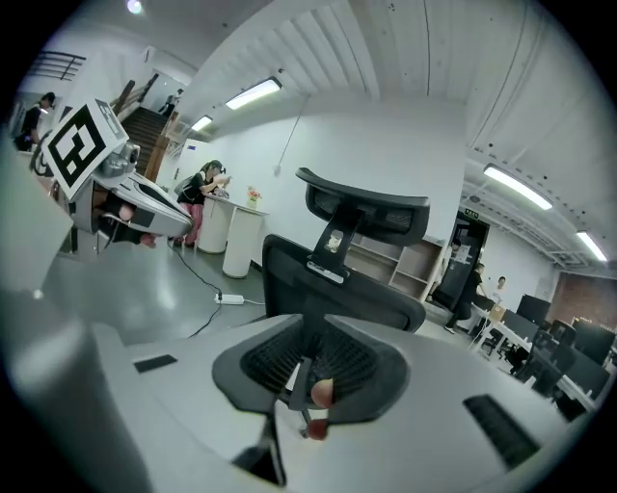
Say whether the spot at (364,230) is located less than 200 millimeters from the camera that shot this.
No.
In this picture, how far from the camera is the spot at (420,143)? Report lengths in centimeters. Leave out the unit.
97.2
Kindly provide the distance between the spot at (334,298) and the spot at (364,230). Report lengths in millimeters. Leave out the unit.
190
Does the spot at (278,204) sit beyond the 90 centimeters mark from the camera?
Yes.
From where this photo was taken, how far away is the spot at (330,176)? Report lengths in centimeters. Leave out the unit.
139.0
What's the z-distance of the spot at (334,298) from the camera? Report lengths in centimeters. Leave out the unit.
36.6
